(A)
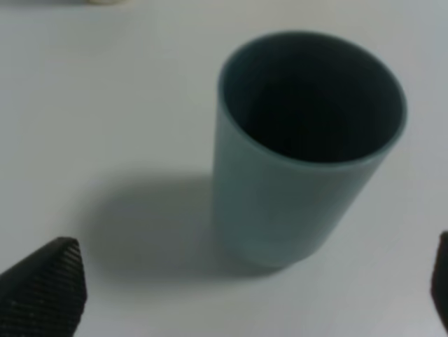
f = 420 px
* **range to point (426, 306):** 24.9 cm.
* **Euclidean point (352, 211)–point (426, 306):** 6.9 cm.
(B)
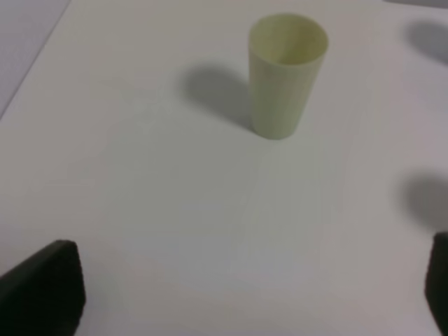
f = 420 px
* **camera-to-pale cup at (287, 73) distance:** 31.8 cm.
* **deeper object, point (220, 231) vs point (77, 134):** Point (77, 134).
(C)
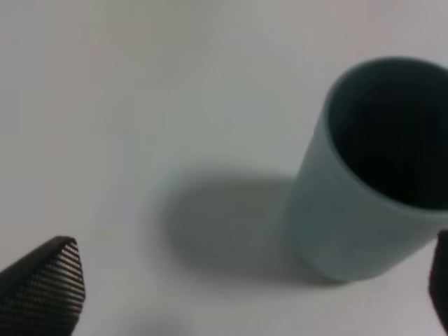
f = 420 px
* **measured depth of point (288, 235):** 21.7 cm.
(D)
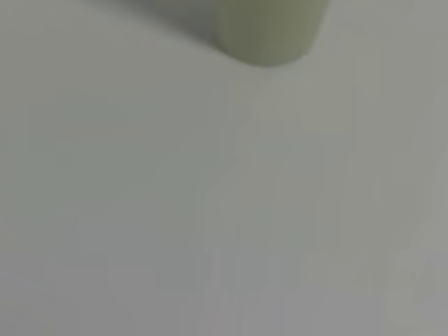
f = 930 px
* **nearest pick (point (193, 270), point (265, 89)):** Point (193, 270).
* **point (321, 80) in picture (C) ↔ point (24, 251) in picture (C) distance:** 20.2 cm.
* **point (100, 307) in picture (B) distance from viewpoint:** 30.5 cm.
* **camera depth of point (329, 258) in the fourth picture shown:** 35.7 cm.
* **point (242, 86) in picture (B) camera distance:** 46.2 cm.
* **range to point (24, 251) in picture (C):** 19.8 cm.
